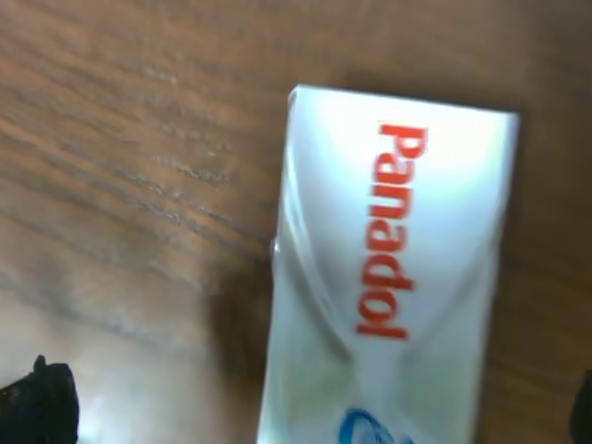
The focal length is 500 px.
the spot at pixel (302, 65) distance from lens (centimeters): 14.3
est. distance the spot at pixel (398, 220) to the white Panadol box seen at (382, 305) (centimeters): 1.9
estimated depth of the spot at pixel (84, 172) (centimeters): 14.1
